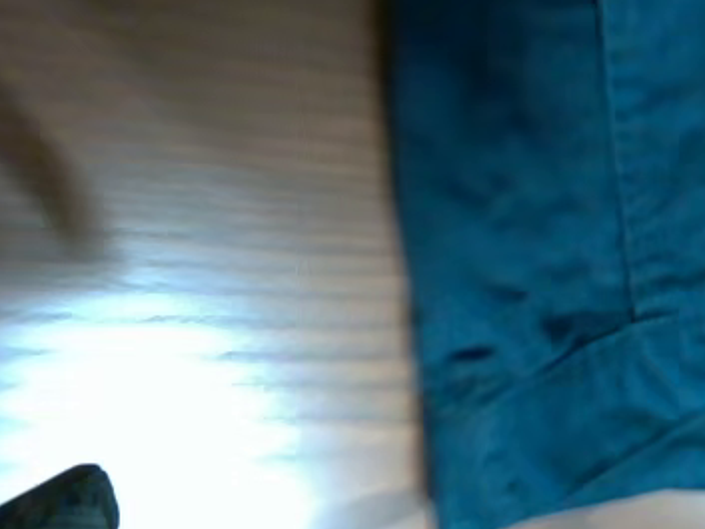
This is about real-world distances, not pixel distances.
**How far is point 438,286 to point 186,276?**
6 centimetres

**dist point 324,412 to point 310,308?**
3 centimetres

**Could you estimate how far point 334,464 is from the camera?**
17 centimetres

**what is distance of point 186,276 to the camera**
14 centimetres

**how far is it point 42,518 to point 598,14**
15 centimetres

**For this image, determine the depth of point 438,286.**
16 centimetres

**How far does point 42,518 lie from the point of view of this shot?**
8 centimetres

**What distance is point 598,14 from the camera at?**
15 centimetres

